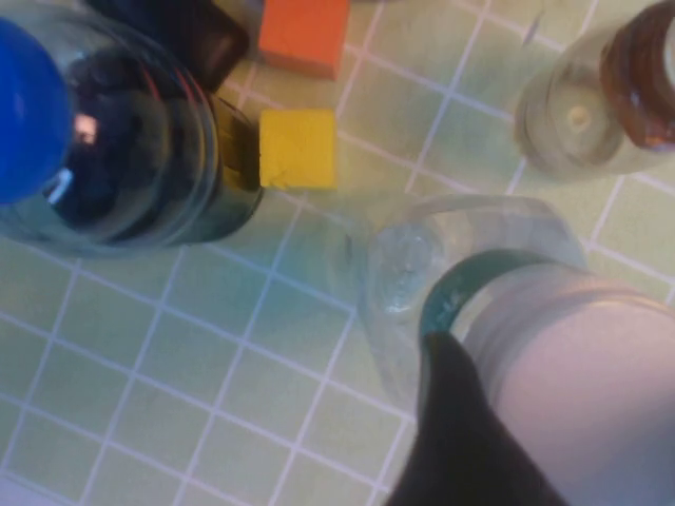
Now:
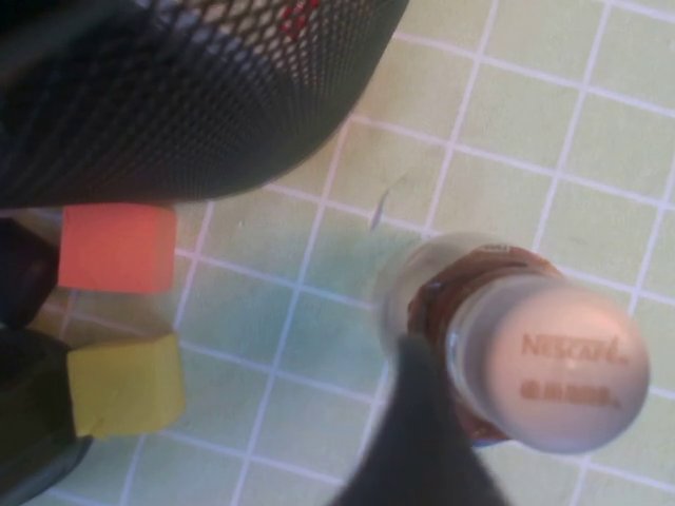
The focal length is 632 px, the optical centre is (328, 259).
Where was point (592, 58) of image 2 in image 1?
out of view
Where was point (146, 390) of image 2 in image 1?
[321, 148]
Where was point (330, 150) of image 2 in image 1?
out of view
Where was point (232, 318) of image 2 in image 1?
[381, 115]
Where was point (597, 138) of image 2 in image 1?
out of view
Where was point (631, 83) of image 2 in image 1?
out of view
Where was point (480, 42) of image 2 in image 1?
out of view
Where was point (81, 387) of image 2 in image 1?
[272, 139]
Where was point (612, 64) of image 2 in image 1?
out of view
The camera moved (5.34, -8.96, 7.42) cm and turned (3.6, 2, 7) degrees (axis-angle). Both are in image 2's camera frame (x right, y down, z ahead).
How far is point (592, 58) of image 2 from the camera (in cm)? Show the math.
Match in image 1: out of view, so can't triangulate
Estimated depth ≈ 29.2 cm
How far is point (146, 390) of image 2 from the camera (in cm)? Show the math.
Match in image 1: (321, 148)
Lens distortion: small
Corrected for the turn = (321, 148) rotated by (-3.6, -2, -7) degrees = (288, 191)
Shift in y = 191 - 390 = -199 px
Pixels from centre = 191 - 259 = -68 px
Depth = (focal length × move down - pixels from centre × move ahead) / shift = (632 × (-8.96) - (-68) × 7.42) / (-199) = (-5662.72 - (-504.56)) / (-199) = -5158.16 / (-199) = 25.9 cm
